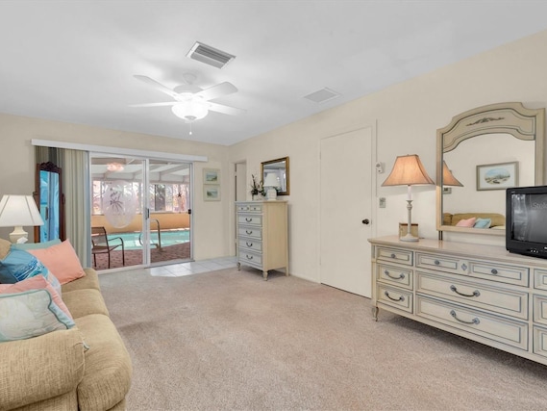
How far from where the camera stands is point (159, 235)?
16.5 feet

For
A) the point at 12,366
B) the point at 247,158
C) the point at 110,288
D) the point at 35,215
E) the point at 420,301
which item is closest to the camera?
the point at 12,366

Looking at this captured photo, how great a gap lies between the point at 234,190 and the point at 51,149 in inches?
123

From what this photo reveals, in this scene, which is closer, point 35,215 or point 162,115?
point 35,215

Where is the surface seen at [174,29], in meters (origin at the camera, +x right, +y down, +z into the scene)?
(-0.71, -1.26, 1.86)

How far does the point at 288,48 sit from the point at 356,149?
1.55 meters

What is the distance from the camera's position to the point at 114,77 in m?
2.50

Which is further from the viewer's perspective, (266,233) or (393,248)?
(266,233)

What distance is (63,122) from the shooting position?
3.80 meters

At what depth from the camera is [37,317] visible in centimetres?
100

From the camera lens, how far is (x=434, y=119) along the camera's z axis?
2.65 meters

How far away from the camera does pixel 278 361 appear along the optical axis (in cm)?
189

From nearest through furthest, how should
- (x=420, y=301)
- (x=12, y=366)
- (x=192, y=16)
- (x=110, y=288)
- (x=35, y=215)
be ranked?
(x=12, y=366) < (x=192, y=16) < (x=420, y=301) < (x=35, y=215) < (x=110, y=288)

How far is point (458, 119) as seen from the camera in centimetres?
244

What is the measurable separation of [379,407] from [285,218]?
2925 millimetres

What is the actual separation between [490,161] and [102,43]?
10.6 feet

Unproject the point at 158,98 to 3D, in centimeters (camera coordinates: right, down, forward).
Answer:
(-138, -127, 307)

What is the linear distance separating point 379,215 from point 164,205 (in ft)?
12.3

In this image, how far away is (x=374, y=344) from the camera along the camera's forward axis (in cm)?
215

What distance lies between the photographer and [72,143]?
150 inches

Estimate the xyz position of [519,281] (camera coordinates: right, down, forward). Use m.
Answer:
(1.57, 0.49, 1.79)

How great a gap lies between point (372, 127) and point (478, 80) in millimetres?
982

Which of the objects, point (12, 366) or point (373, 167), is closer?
point (12, 366)
